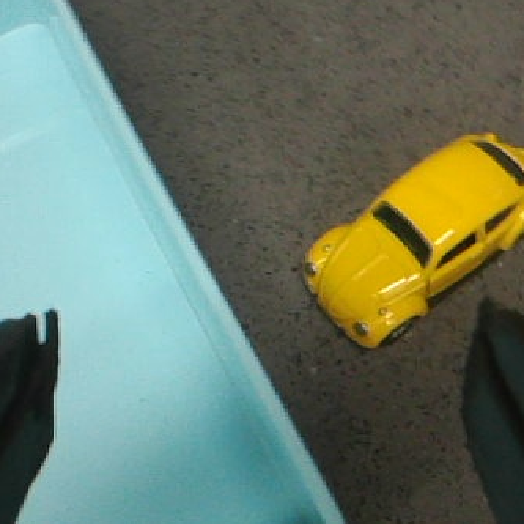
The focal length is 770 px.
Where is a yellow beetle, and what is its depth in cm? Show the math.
Pixel: (476, 195)
Edge pixels: (391, 186), (463, 276)
Span in the image = √((463 - 391)² + (276 - 186)²) = 115 px
Real span ≈ 4.5 cm
Depth = focal length × real span / span in the image = 770 × 4.5 / 115 = 30.1 cm
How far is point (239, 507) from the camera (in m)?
0.282
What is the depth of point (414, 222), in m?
0.291
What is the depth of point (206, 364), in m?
0.310
